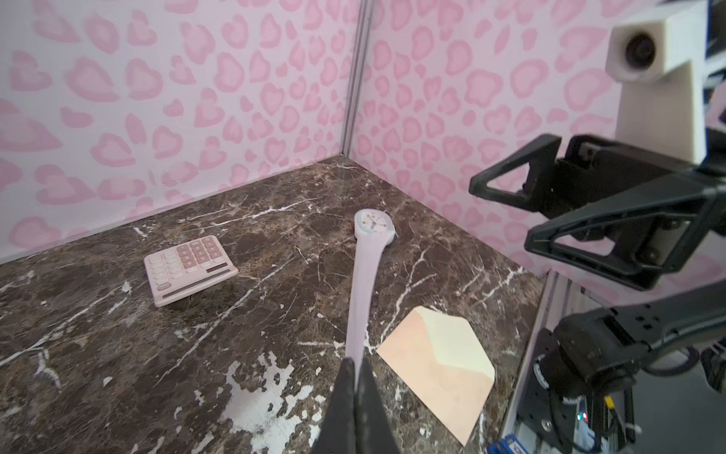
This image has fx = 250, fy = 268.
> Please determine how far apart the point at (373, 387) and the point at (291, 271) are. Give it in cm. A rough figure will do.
44 centimeters.
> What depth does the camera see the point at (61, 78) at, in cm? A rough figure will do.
39 centimeters.
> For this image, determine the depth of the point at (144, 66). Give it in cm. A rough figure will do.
45 centimeters.
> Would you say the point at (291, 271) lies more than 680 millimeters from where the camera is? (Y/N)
N.
